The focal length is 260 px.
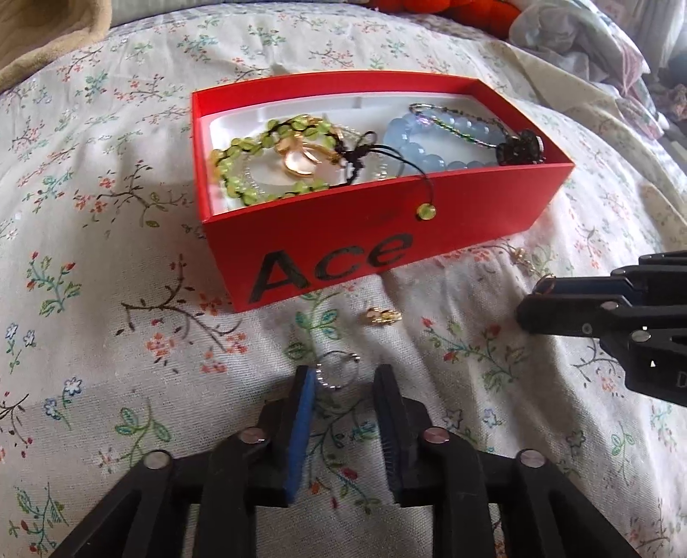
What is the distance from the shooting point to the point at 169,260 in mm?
128

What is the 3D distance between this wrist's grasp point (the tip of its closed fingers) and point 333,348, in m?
0.013

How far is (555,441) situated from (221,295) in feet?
0.533

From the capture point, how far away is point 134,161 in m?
0.157

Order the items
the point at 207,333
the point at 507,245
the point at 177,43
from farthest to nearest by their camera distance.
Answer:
the point at 177,43 → the point at 507,245 → the point at 207,333

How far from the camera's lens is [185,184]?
0.156 m

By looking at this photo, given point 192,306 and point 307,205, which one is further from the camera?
point 192,306

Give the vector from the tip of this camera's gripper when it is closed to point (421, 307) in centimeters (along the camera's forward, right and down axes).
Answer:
(1.2, 3.6, -2.6)

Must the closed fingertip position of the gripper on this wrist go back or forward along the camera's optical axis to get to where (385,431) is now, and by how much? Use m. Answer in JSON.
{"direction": "back", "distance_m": 0.043}

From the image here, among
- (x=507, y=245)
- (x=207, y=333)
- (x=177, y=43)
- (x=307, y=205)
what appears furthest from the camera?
(x=177, y=43)

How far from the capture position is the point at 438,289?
0.481 ft

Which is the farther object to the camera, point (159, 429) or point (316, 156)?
point (316, 156)

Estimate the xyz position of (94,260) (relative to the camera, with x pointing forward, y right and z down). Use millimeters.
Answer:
(120, -123, -14)

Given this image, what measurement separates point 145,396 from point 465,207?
0.149 m

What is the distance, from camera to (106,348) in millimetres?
100

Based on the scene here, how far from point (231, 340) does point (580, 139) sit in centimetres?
45.9

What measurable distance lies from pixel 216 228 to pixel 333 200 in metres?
0.036

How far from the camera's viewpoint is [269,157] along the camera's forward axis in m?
0.126

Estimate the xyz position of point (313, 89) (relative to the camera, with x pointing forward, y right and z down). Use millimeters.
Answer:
(143, -16, -106)

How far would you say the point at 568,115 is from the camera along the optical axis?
0.370m

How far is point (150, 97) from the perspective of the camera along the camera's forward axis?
9.28 inches

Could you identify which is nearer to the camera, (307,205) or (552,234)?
(307,205)

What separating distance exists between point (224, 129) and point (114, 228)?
7.6cm

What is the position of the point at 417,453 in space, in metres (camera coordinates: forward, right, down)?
(0.073, 0.019, 0.043)

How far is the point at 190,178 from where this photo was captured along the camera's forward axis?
158 mm

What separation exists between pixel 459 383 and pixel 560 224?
0.490 feet

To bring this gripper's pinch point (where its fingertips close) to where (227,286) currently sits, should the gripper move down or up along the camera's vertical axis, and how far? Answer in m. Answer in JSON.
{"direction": "up", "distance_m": 0.036}
